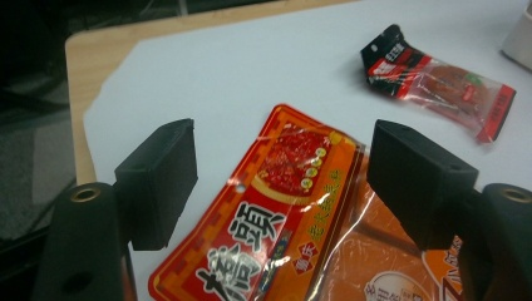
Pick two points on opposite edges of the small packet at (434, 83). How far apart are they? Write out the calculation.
Real size ~ 15.2 cm
Endpoints: (366, 46), (503, 121)
Size in pixels = sqrt((503 - 366)**2 + (121 - 46)**2) = 156 px
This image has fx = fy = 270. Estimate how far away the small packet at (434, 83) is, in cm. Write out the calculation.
Depth = focal length * real size / size in pixels = 270 * 15.2 / 156 = 26.3 cm
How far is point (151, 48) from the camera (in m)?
0.315
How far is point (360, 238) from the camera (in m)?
0.171
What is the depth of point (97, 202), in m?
0.066
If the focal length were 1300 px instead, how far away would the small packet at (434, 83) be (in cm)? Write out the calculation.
Depth = focal length * real size / size in pixels = 1300 * 15.2 / 156 = 126.7 cm
